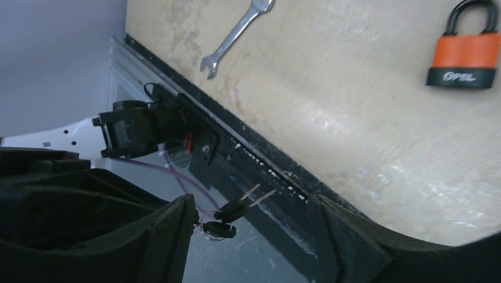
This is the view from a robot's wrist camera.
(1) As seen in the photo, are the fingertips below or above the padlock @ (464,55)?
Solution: In the photo, the fingertips are below the padlock @ (464,55).
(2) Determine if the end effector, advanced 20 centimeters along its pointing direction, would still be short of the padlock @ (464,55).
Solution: No.
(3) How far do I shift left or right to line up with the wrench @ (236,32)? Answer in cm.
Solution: Approximately 2.4 centimeters left.
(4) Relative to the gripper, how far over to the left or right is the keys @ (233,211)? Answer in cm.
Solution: Best guess: 1.5 centimeters left.
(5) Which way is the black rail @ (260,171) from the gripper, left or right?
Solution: Right, no doubt.
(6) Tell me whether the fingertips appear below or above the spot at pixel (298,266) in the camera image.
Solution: In the camera image, the fingertips are above the spot at pixel (298,266).
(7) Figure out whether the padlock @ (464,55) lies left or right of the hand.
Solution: It's right for the padlock @ (464,55).
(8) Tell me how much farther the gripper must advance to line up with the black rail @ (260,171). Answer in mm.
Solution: Still 163 millimeters.
